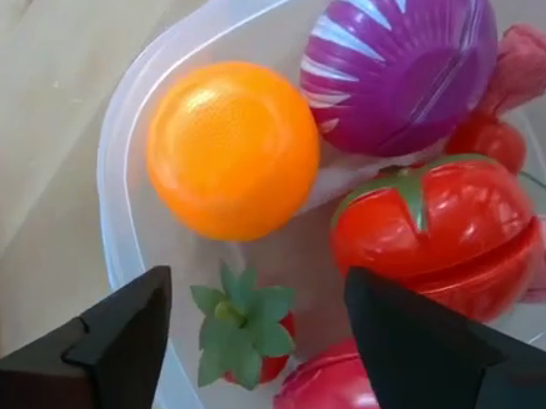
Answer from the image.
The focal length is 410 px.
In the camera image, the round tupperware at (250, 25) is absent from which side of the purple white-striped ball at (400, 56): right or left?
right

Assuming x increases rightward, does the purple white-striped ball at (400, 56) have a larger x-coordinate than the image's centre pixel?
yes

